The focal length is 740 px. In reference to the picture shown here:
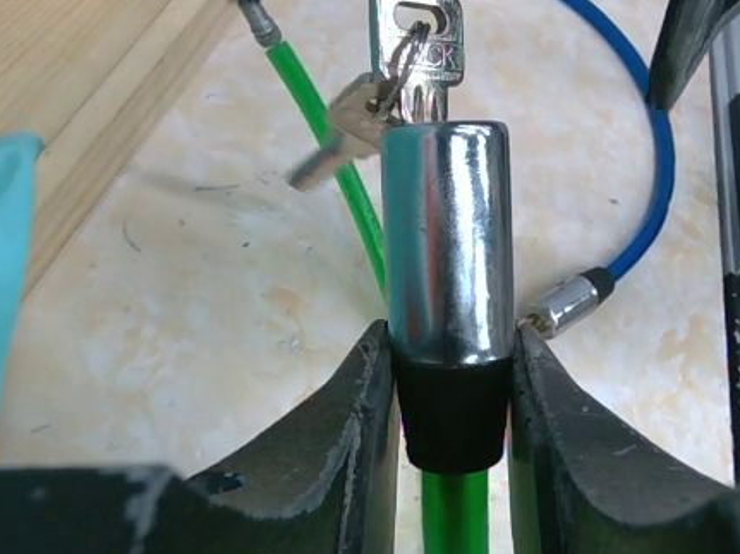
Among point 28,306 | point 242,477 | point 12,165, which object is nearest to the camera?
point 242,477

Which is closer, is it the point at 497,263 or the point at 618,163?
the point at 497,263

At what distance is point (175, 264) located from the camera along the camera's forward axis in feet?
1.306

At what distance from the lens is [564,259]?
1.508 ft

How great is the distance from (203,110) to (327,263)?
4.75 inches

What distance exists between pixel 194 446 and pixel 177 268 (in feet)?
0.307

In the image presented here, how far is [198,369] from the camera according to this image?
1.228ft

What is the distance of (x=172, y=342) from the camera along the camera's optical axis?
1.241 ft

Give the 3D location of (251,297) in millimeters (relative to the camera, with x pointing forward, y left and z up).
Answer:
(399, 61, -10)

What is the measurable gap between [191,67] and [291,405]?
0.208 m

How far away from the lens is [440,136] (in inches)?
4.40

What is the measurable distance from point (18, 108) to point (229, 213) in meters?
0.123

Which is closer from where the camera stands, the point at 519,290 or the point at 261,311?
the point at 261,311

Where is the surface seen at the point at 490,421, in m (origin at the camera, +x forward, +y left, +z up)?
(0.123, -0.020, -0.024)

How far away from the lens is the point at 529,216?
0.469 metres

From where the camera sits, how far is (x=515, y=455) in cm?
12.5

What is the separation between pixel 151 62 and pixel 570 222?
268 mm

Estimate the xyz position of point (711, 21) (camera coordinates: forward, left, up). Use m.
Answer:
(0.120, -0.058, 0.044)

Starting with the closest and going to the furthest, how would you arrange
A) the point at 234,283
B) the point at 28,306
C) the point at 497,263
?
the point at 497,263 < the point at 28,306 < the point at 234,283

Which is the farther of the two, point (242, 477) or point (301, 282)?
point (301, 282)

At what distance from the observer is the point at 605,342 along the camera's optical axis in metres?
0.438

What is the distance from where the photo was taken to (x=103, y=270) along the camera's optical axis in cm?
38.7

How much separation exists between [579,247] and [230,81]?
0.793 ft
